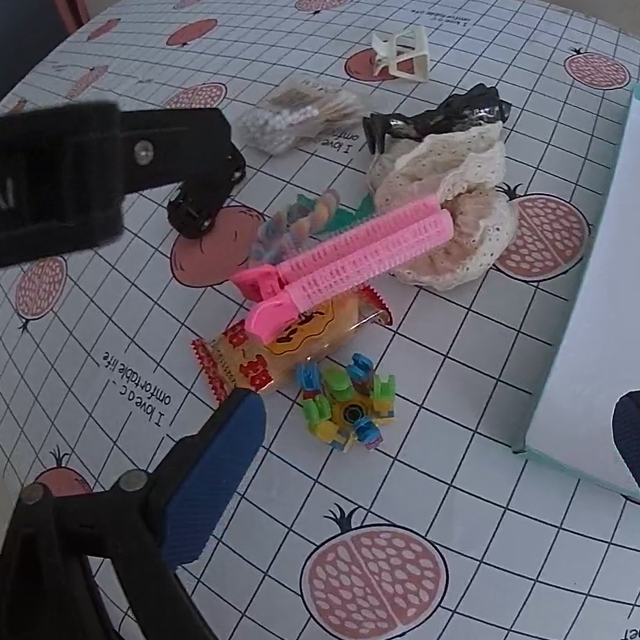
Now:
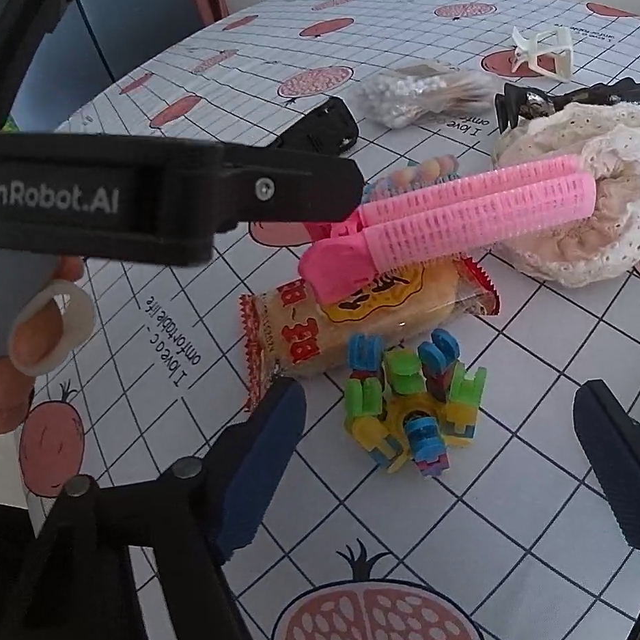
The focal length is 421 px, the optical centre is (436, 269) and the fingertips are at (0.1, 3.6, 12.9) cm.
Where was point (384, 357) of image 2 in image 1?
[321, 376]
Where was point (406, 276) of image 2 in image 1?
[321, 309]
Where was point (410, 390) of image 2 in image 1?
[347, 398]
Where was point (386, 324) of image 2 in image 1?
[316, 350]
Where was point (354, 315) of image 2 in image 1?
[290, 346]
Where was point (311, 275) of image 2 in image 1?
[255, 329]
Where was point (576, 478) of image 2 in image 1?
[470, 429]
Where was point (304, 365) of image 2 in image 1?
[263, 391]
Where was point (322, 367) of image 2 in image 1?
[275, 387]
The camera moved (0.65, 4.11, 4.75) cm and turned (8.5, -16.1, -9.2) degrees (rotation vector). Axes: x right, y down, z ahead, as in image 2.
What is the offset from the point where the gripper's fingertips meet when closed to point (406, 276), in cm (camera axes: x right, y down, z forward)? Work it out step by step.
Same point in image 1: (321, 309)
Lens distortion: small
Corrected for the turn = (321, 309) rotated by (-8.5, 16.1, 9.2) degrees = (431, 361)
Shift in y = 361 - 276 = 85 px
Pixels from centre = 361 - 269 = 92 px
Depth = (focal length * move down - pixels from centre * move ahead) / shift = (421 * 4.11 - 92 * 4.75) / 85 = (1730.31 - 437) / 85 = 1293.31 / 85 = 15.2 cm
Right of the camera = (x - centre x) * depth / focal length = (406 - 436) * 15.2 / 421 = -1.1 cm
Down from the camera = (y - centre y) * depth / focal length = (276 - 269) * 15.2 / 421 = 0.3 cm
Offset = (right, down, depth) - fingertips = (-1.1, 0.3, 15.2) - (0.1, 3.6, 12.9) = (-1.2, -3.3, 2.3) cm
Between the fingers? no
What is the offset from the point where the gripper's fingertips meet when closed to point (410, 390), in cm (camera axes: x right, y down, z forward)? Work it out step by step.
Same point in image 1: (347, 398)
Lens distortion: small
Corrected for the turn = (347, 398) rotated by (-8.5, 16.1, 9.2) degrees = (440, 458)
Shift in y = 458 - 390 = 68 px
Pixels from centre = 458 - 269 = 189 px
Depth = (focal length * move down - pixels from centre * move ahead) / shift = (421 * 4.11 - 189 * 4.75) / 68 = (1730.31 - 897.75) / 68 = 832.56 / 68 = 12.2 cm
Right of the camera = (x - centre x) * depth / focal length = (410 - 436) * 12.2 / 421 = -0.8 cm
Down from the camera = (y - centre y) * depth / focal length = (390 - 269) * 12.2 / 421 = 3.5 cm
Offset = (right, down, depth) - fingertips = (-0.8, 3.5, 12.2) - (0.1, 3.6, 12.9) = (-0.9, -0.1, -0.7) cm
Between the fingers? yes
